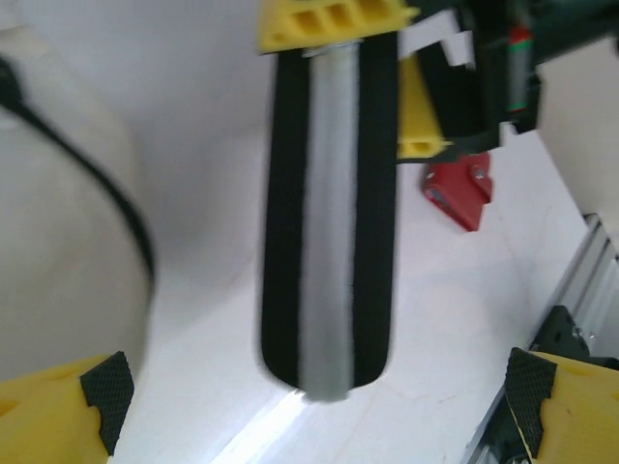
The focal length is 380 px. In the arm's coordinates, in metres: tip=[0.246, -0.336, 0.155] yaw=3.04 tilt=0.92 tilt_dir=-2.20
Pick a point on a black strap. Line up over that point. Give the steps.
Black strap: pixel (12, 97)
Going straight down, the gripper lands at: (267, 369)
Offset right in the image ≈ -0.094 m
Offset up in the image ≈ 0.125 m
Image right, in the arm's axes = (cos(yaw), sin(yaw)) = (cos(3.04), sin(3.04)) = (-0.995, 0.101)
Image up, in the arm's axes = (-sin(yaw), cos(yaw)) = (-0.101, -0.995)
Move = offset right * image right + offset up * image up = -0.094 * (-0.995, 0.101) + 0.125 * (-0.101, -0.995) = (0.081, -0.134) m
Goal = tip + move = (0.246, -0.336) + (0.081, -0.134) = (0.327, -0.470) m
Distance to move = sqrt(0.081^2 + (-0.134)^2) = 0.157 m
Lined up before the move (within 0.02 m)? 0.157 >= 0.02, so no
